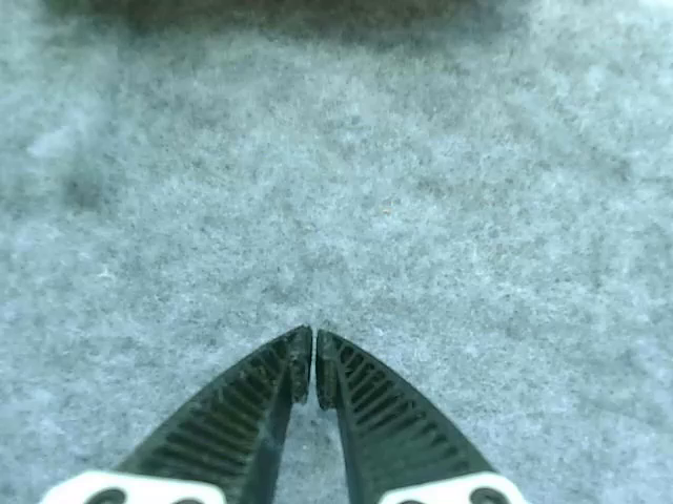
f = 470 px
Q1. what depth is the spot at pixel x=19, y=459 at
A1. ~12.7 cm

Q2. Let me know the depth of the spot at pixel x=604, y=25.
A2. ~15.3 cm

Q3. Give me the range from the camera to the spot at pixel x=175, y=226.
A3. ~13.8 cm

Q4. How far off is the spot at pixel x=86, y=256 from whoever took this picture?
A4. ~13.5 cm

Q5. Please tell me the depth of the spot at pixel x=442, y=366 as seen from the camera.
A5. ~13.6 cm

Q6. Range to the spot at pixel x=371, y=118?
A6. ~14.4 cm

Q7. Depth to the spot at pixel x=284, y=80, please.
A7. ~14.5 cm

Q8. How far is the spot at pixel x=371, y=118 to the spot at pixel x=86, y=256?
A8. ~9.2 cm

